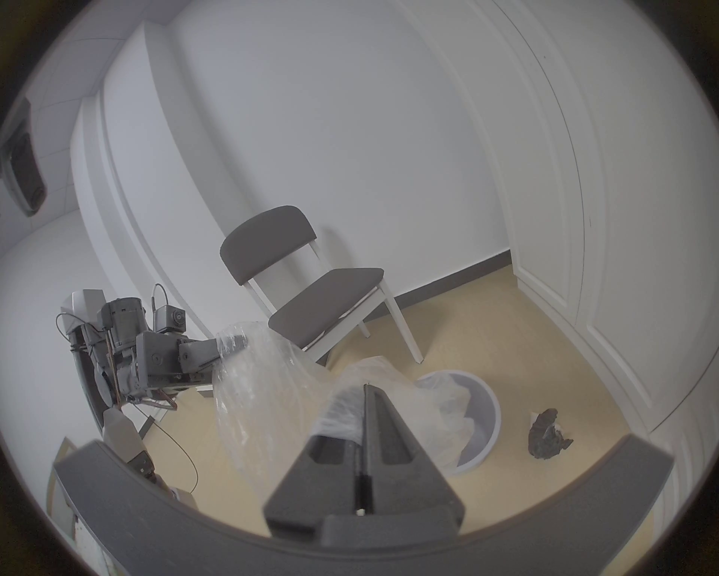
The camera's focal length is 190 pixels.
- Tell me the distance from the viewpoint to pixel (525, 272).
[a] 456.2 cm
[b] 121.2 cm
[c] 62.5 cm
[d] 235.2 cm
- c
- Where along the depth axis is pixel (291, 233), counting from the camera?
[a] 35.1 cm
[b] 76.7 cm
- b
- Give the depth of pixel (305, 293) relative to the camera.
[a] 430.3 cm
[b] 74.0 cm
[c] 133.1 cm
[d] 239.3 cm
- b
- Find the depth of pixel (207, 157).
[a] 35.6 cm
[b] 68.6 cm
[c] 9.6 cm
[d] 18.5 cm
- b
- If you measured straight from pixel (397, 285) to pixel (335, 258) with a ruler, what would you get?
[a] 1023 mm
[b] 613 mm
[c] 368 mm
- c
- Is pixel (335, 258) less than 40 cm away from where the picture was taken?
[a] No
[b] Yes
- a
